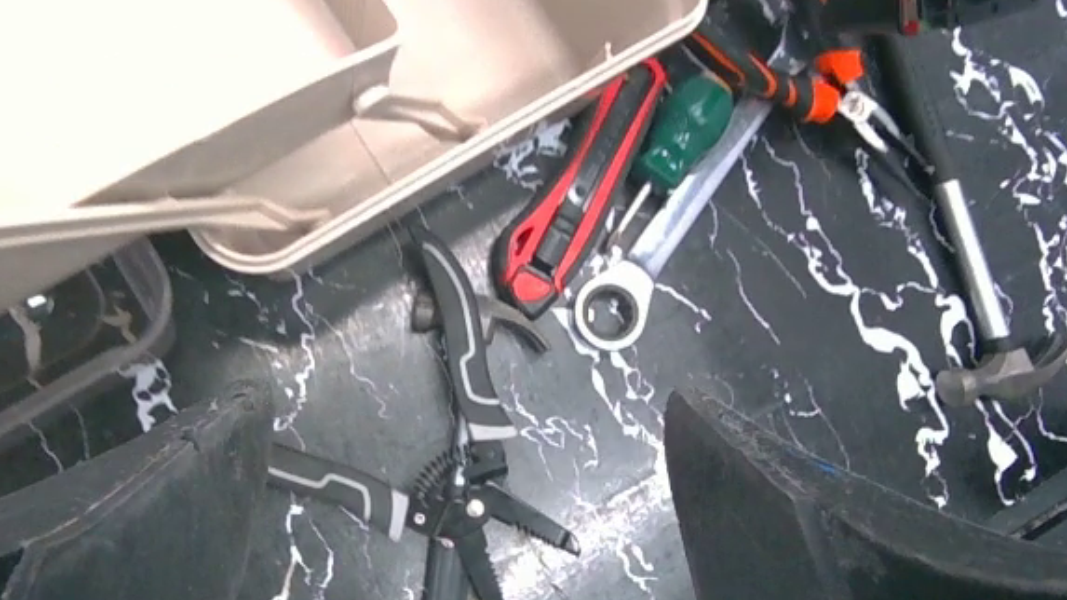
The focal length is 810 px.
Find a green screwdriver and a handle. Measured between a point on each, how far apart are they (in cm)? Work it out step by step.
Green screwdriver: pixel (697, 109), depth ≈ 38.6 cm
Handle: pixel (444, 589), depth ≈ 35.0 cm
Difference across the image ≈ 24.9 cm
Depth difference = 38.6 − 35.0 = 3.6 cm
Total distance = √(difference across the image² + depth difference²) = √(24.9² + 3.6²) = 25.2 cm
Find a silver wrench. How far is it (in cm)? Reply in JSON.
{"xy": [626, 282], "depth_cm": 39.5}
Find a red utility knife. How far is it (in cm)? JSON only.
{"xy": [548, 241], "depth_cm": 37.4}
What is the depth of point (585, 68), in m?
0.391
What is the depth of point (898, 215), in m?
0.432
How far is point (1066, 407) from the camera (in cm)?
43.2
